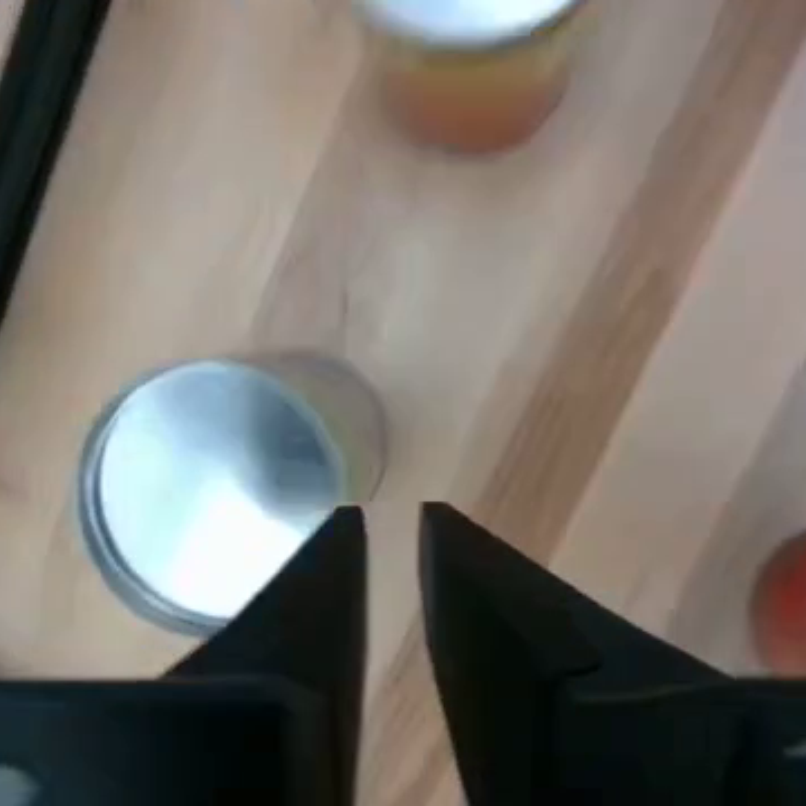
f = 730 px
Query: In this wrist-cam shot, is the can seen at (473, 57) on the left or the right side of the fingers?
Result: My answer: right.
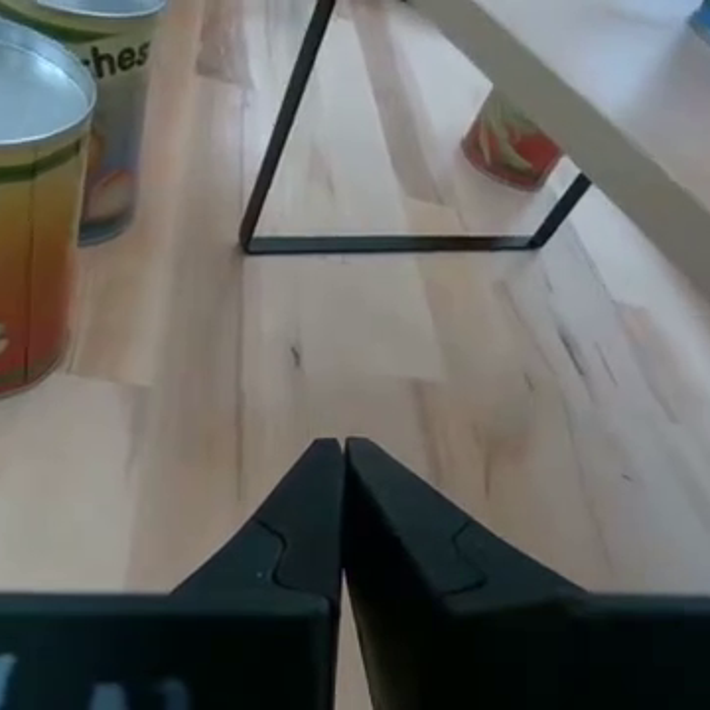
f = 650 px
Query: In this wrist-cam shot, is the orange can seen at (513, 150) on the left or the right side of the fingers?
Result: My answer: right.
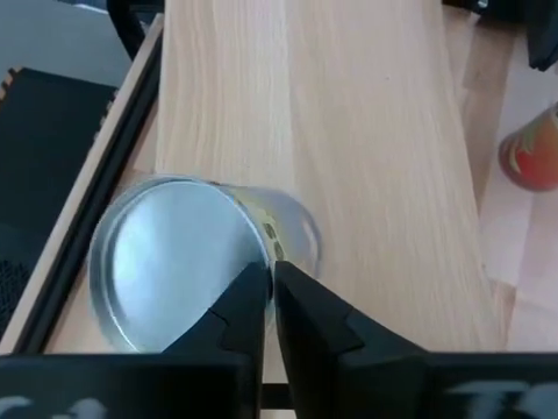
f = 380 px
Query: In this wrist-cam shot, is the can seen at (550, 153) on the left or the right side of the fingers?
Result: My answer: right.
